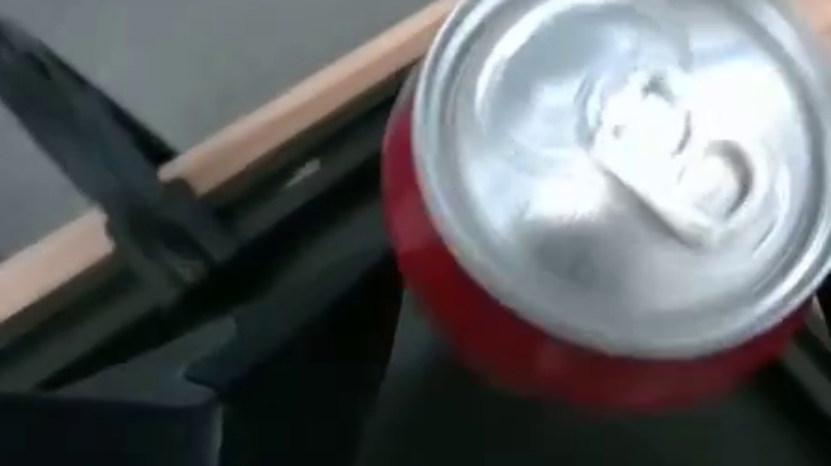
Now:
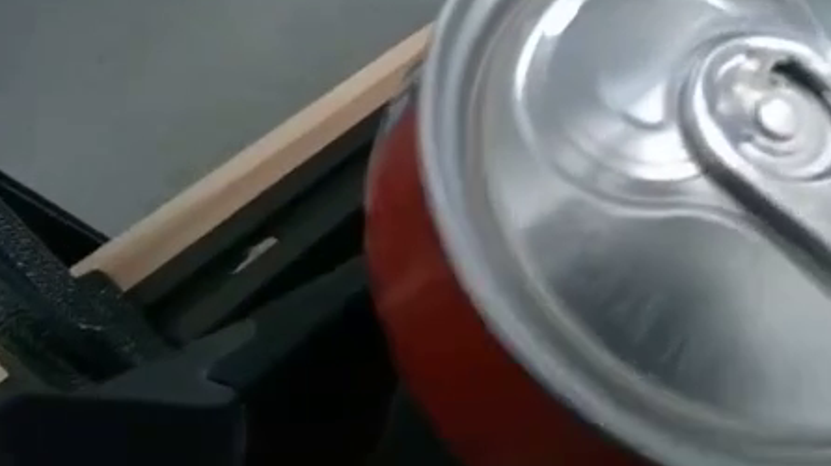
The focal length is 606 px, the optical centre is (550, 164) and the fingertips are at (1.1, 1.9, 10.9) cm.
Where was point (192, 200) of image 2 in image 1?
[253, 124]
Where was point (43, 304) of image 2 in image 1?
[140, 199]
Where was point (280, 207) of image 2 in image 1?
[329, 136]
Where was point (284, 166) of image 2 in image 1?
[331, 103]
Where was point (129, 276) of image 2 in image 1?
[203, 184]
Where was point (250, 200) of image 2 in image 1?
[301, 130]
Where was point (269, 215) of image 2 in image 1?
[319, 142]
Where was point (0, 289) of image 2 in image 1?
[110, 181]
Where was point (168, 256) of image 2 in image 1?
[234, 170]
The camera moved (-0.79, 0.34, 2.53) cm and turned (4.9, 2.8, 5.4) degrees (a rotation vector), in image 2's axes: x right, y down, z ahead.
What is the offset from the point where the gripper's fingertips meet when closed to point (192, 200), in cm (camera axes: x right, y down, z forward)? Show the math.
In image 1: (253, 124)
Lens distortion: small
Without the rotation = (253, 124) rotated by (-4.9, -2.8, -5.4) degrees = (215, 206)
Shift in x = 215 - 192 = 23 px
Pixels from centre = 215 - 550 = -335 px
Depth = (focal length * move right - pixels from centre * move ahead) / shift = (606 * (-0.79) - (-335) * 2.53) / 23 = (-478.74 - (-847.55)) / 23 = 368.81 / 23 = 16.0 cm
Right of the camera: about -9.6 cm
Down from the camera: about 1.0 cm
From the fingertips = (right, down, depth) - fingertips = (-9.6, 1.0, 16.0) - (1.1, 1.9, 10.9) = (-10.7, -0.9, 5.1) cm
Between the fingers? no
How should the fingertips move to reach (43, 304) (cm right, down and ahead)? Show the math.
In image 1: (140, 199)
Lens distortion: small
Without the rotation = (140, 199) rotated by (-4.9, -2.8, -5.4) degrees = (98, 295)
Shift in x = 98 - 43 = 55 px
Pixels from centre = 98 - 550 = -452 px
Depth = (focal length * move right - pixels from centre * move ahead) / shift = (606 * (-0.79) - (-452) * 2.53) / 55 = (-478.74 - (-1143.56)) / 55 = 664.82 / 55 = 12.1 cm
Right of the camera: about -10.3 cm
Down from the camera: about 2.8 cm
From the fingertips = (right, down, depth) - fingertips = (-10.3, 2.8, 12.1) - (1.1, 1.9, 10.9) = (-11.4, 0.9, 1.2) cm
Between the fingers? no
